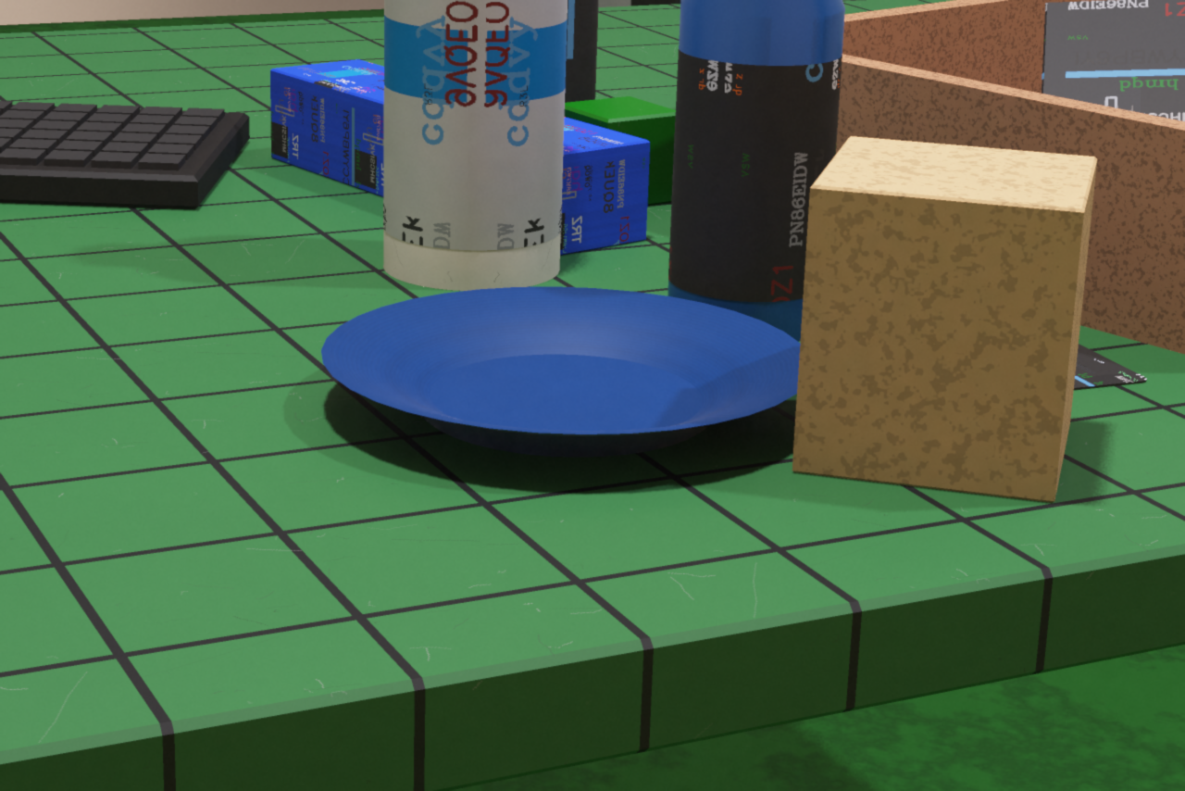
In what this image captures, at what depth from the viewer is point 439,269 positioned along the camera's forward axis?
2.706 ft

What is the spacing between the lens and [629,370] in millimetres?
730

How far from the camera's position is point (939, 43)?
100.3 cm

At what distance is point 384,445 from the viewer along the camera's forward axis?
66.8 centimetres

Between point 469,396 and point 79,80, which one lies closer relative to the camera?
point 469,396

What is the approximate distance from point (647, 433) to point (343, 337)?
0.378 feet

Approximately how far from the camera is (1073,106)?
0.80 metres

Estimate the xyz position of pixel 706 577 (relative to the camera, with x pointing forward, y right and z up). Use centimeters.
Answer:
(58.2, 2.9, -4.6)

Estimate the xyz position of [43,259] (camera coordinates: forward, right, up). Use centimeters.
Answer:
(84.7, -20.1, 5.0)

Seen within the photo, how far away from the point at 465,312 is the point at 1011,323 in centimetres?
19.8

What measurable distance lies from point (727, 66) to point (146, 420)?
8.60 inches

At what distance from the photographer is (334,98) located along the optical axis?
38.16 inches

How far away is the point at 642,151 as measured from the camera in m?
0.89

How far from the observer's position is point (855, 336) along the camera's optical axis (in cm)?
64.0

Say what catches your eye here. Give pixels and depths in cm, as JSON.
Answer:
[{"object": "box", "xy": [942, 316], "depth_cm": 63.2}]

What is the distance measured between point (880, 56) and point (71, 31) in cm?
53.5

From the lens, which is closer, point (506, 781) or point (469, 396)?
point (469, 396)

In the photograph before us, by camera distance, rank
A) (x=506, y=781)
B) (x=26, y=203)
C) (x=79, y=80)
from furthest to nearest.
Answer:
(x=506, y=781)
(x=79, y=80)
(x=26, y=203)
